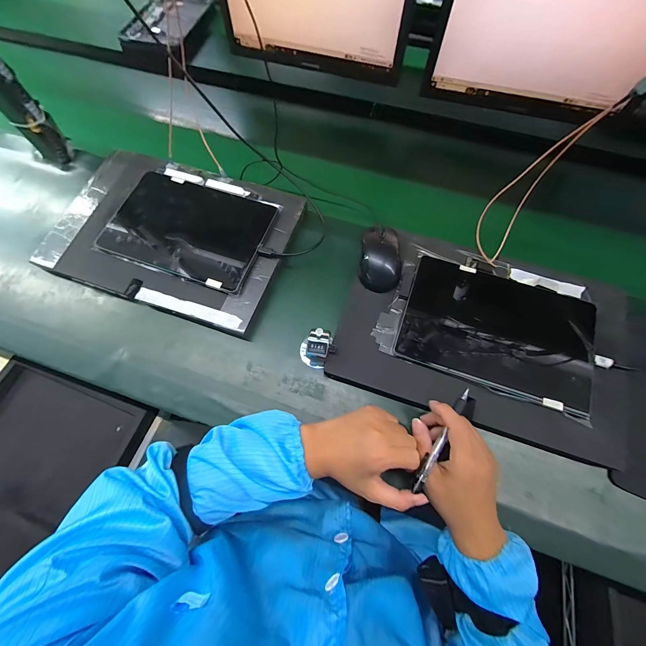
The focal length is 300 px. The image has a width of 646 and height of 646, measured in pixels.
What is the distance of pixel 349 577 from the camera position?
0.33 metres

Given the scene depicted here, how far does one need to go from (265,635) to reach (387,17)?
841 millimetres

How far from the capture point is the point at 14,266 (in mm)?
498

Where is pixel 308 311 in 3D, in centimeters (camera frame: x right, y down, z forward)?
(-2.4, -1.9, 48.2)

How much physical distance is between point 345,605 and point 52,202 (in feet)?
2.64

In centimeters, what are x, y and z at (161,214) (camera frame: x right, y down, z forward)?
(-26.2, -17.5, 48.3)

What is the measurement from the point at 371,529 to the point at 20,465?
0.57 meters

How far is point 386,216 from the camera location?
2.656ft

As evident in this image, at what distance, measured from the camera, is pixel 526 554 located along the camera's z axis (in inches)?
13.01

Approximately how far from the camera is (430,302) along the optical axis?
0.92m

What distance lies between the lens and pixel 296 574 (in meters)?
0.33

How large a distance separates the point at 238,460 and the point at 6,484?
0.44m

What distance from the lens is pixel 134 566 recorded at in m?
0.26

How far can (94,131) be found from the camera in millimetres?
722

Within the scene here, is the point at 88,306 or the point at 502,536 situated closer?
the point at 502,536

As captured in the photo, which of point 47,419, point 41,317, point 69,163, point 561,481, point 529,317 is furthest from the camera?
point 529,317

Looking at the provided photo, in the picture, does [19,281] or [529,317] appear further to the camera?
[529,317]

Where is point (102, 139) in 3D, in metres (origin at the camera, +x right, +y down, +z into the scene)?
(-0.540, -0.452, 0.731)

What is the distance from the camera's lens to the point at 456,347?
0.88 m

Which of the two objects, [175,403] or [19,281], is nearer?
[175,403]

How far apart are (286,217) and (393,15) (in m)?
0.39

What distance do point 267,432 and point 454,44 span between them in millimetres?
787

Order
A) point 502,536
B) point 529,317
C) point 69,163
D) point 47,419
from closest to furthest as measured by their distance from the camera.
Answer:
point 502,536 → point 47,419 → point 69,163 → point 529,317
